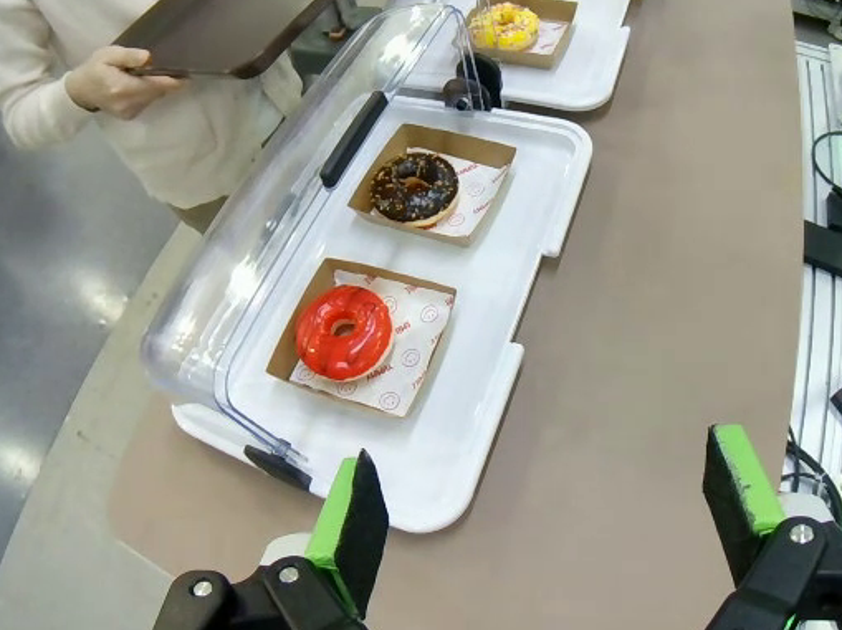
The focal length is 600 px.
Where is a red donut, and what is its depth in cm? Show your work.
Location: (344, 331)
Endpoints: (296, 334), (392, 334)
Span in pixels = 392 - 296 = 96 px
True span ≈ 8.9 cm
Distance from the camera = focal length · true span / span in pixels = 600 · 8.9 / 96 = 55.6 cm
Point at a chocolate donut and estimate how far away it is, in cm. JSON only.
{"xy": [414, 187], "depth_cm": 61.4}
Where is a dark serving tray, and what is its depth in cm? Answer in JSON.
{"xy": [237, 12], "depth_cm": 54.1}
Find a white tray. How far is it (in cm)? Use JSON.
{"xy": [429, 452], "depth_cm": 48.6}
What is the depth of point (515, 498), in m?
0.47
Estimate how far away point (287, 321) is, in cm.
55.6
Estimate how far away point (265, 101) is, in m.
0.83
